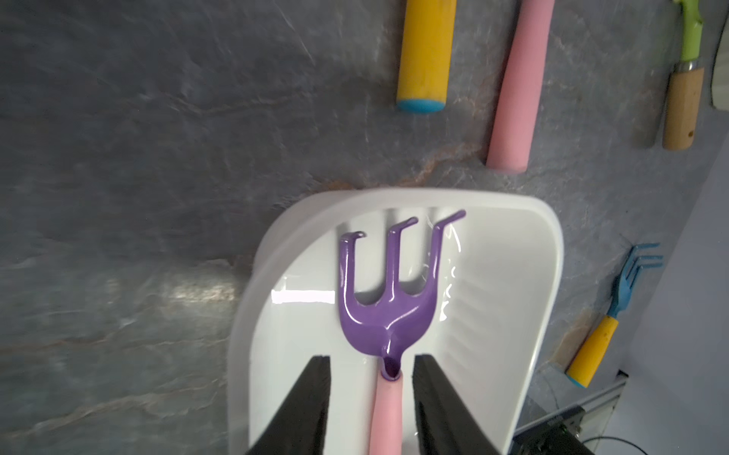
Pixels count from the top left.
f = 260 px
Distance from the claw tips to the rake @ <388, 315> is estimated at 6.9 cm.
